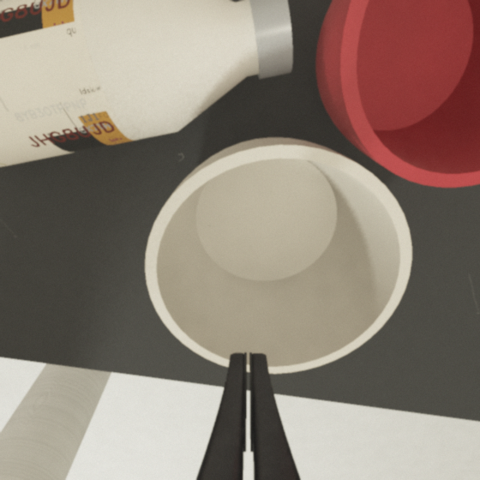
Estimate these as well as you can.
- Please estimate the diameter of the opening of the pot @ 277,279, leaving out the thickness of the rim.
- 10.3 centimetres.
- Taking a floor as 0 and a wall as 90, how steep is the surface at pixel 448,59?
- 0°.
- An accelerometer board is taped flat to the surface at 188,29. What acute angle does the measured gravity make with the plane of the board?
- 62°.
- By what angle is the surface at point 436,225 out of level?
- 0°.
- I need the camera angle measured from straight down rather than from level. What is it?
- 26°.
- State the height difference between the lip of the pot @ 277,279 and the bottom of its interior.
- 6.3 centimetres.
